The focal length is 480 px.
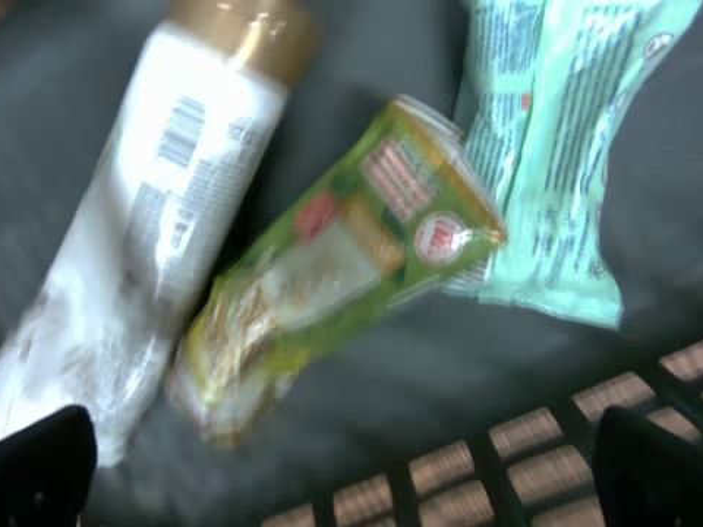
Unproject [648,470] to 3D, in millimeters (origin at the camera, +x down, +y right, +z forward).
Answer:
(32, 45, 73)

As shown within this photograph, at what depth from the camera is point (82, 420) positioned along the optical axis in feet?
0.296

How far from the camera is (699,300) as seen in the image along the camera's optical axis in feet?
0.654

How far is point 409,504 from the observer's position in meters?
0.187

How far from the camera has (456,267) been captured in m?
0.135

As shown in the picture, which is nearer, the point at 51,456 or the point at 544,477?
the point at 51,456

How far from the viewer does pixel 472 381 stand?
212 mm

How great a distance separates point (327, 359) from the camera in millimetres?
213

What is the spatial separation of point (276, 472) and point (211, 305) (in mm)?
108

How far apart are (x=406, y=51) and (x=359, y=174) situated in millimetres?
74

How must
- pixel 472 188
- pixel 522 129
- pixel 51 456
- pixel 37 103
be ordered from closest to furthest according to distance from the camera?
1. pixel 51 456
2. pixel 472 188
3. pixel 522 129
4. pixel 37 103

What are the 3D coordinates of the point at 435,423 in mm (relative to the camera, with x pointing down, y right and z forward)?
(72, 38, 214)

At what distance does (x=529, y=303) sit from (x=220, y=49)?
14.8 centimetres

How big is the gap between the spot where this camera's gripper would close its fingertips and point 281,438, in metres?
0.138

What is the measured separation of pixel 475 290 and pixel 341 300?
75 mm

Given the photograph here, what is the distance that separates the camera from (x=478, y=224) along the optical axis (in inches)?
5.16

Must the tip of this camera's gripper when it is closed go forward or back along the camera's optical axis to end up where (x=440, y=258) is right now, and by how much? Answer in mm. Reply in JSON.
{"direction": "forward", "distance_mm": 39}

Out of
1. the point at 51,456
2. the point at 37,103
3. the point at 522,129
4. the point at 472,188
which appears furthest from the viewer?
the point at 37,103

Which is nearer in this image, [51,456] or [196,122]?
[51,456]

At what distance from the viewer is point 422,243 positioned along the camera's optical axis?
0.441ft

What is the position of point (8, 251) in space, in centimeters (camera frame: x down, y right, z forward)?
(-0.5, -15.1, 20.3)

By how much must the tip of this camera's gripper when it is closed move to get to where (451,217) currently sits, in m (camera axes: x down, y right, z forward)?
(-0.047, 0.031, 0.037)

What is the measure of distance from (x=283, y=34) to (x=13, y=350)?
15.7 centimetres

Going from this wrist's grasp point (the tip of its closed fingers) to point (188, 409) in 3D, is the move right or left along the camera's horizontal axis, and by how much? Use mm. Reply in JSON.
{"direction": "left", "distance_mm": 53}

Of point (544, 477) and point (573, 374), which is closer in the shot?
point (544, 477)

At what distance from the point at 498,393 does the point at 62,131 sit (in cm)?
21.7

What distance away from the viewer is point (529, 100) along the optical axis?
162mm
